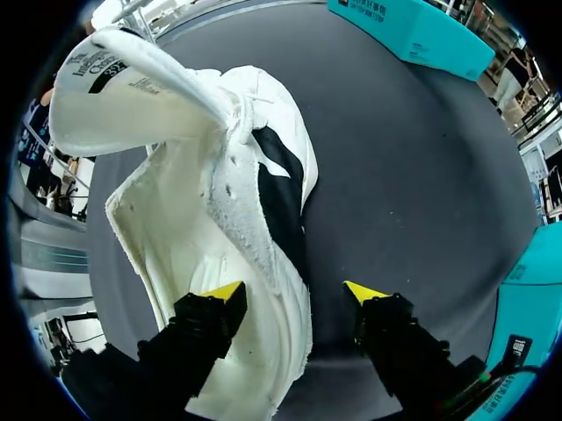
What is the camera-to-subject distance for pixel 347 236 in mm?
152

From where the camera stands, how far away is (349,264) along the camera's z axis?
0.484 feet

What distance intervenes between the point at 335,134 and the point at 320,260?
4.88 inches

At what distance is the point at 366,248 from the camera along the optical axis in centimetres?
14.9

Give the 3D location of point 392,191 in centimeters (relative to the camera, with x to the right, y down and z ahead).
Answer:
(9.2, -2.3, 15.7)

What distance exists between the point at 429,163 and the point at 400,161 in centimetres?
4.2

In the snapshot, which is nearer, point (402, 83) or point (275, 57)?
point (402, 83)

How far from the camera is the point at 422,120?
17.2 centimetres

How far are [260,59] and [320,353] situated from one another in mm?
387

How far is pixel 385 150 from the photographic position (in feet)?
0.54

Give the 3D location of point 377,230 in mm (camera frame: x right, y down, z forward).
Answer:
(73, 13, 151)

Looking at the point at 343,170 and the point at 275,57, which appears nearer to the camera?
the point at 343,170

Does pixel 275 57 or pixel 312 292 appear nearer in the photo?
pixel 312 292

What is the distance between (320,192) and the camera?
16.1 centimetres

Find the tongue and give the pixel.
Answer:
(132, 84)

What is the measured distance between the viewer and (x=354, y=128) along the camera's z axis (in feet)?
0.56

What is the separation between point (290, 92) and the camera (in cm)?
18.8

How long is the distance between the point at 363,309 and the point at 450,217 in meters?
0.16

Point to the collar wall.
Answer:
[281,264]
